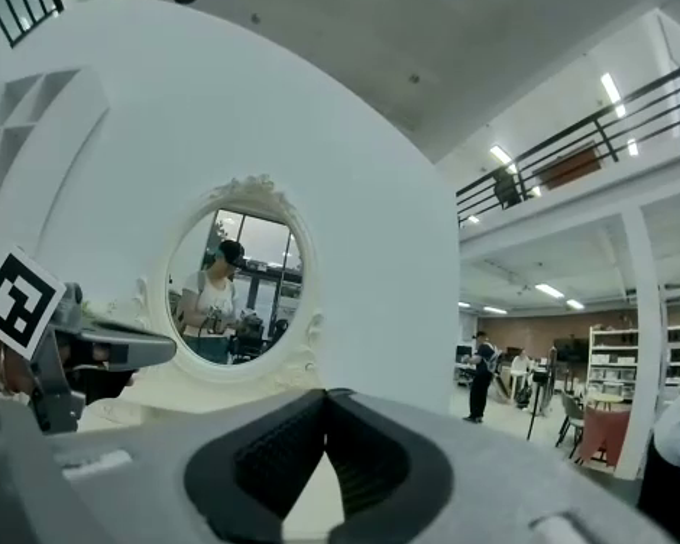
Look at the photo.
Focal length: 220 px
**How far away from the viewer does the surface at (272, 193) sit?**
about 72.5 centimeters

**Which is further into the scene, the surface at (501, 224) or the surface at (248, 346)?**
the surface at (501, 224)

**For the surface at (488, 148) and the surface at (340, 93), which is farther from the camera?**
the surface at (488, 148)

**dist the surface at (181, 136) to the surface at (340, 93)?**
about 84.7 centimeters

**What is the depth value of the surface at (345, 375)?**
about 76.3 centimeters

**What's the distance to the surface at (181, 136) from the camera position?**
about 64.9 centimeters

